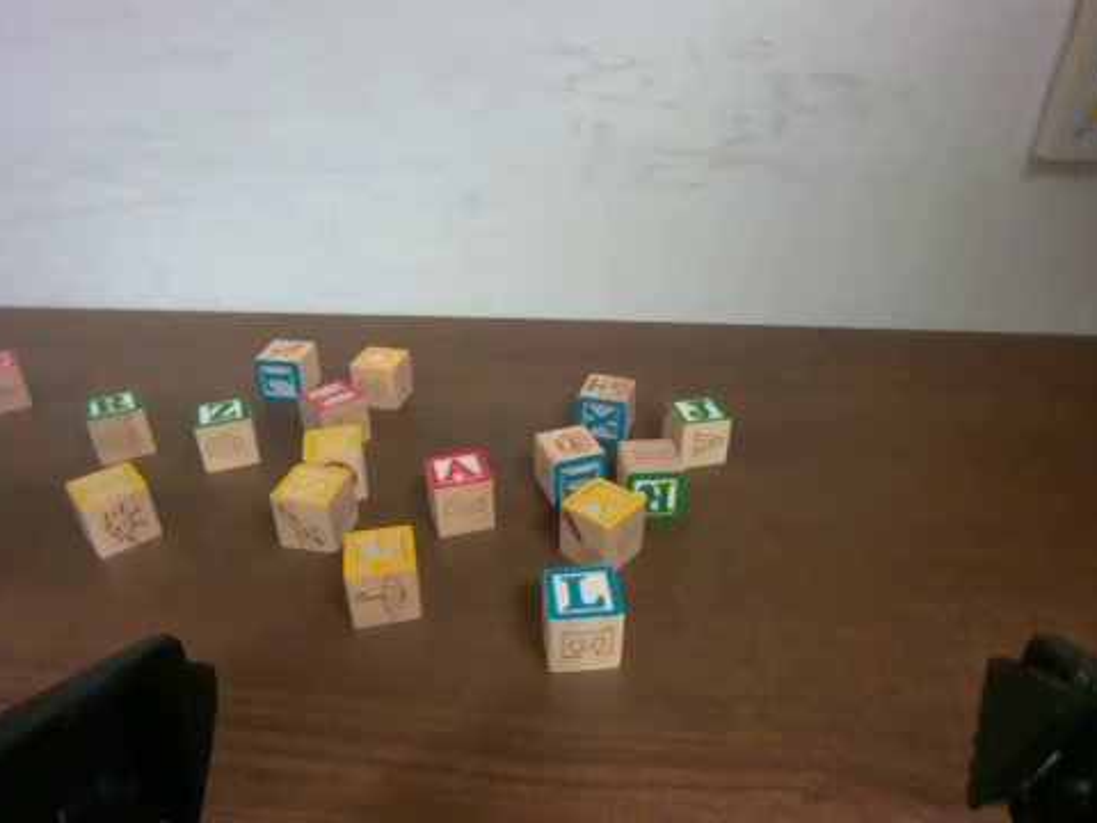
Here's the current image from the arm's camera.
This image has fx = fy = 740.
The breadth of the cube located at <579, 590> is about 32 mm.
The depth of the cube located at <579, 590> is 301 mm.
